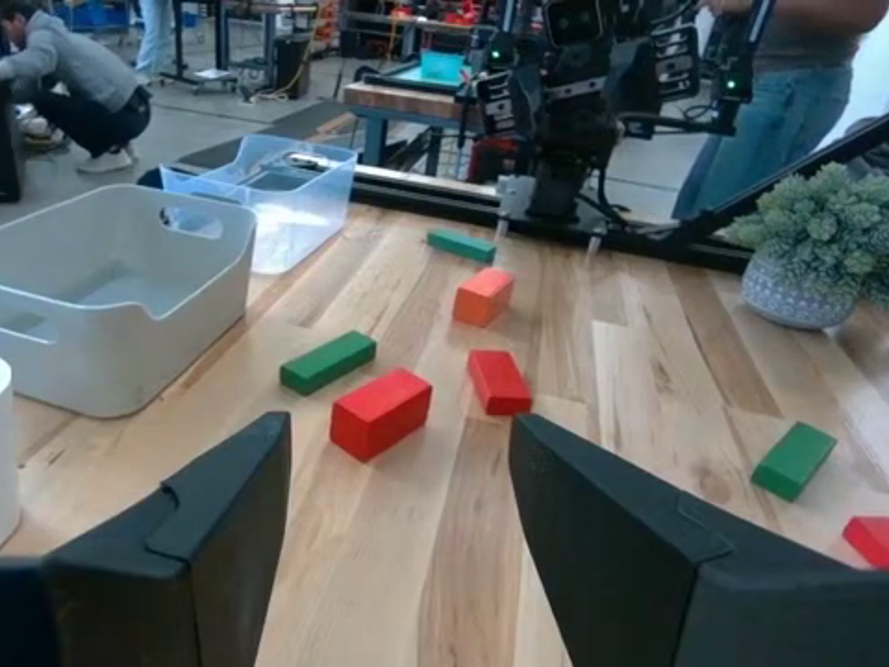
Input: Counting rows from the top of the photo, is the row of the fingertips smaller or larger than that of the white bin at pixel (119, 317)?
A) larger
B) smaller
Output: A
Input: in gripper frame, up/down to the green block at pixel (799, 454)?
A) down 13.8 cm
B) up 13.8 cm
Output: A
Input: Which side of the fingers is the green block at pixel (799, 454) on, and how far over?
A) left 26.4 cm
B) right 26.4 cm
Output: B
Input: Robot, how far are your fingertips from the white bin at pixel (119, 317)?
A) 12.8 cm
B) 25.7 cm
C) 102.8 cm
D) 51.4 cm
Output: B
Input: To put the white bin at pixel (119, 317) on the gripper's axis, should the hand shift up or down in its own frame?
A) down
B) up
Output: A
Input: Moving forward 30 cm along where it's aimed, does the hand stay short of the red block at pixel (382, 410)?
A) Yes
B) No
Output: B
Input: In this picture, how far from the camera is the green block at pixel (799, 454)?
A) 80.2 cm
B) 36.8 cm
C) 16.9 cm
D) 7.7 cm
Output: B
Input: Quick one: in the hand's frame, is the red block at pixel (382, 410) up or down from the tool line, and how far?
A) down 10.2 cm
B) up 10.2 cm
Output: A
